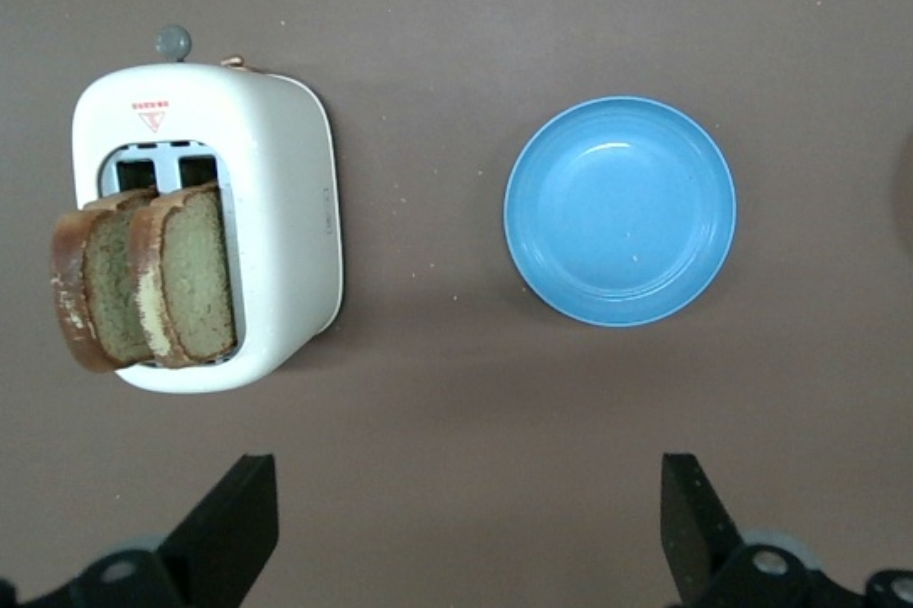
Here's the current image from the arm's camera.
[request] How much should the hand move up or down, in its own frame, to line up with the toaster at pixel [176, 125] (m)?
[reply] In the end effector's frame, the vertical correction needed to align with the toaster at pixel [176, 125] is 0.102 m up.
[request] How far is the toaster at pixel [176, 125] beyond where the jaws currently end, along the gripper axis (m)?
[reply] 0.264 m in the pointing direction.
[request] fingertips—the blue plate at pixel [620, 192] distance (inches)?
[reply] I estimate 17.0 in.
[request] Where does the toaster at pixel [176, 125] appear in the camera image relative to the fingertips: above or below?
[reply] The toaster at pixel [176, 125] appears above the fingertips in the camera image.
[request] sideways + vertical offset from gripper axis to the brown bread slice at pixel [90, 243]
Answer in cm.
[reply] Move 22.8 cm to the left and 3.3 cm up.
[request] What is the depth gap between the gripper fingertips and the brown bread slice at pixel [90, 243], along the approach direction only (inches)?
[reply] 8.0 in along the approach axis.
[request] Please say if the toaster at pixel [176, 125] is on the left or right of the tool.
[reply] For the toaster at pixel [176, 125], it's left.
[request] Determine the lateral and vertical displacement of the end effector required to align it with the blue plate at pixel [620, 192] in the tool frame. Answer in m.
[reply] The alignment correction needed for the blue plate at pixel [620, 192] in the gripper's frame is 0.104 m to the right and 0.052 m up.
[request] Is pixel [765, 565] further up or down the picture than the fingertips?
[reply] In the picture, pixel [765, 565] appears further down.
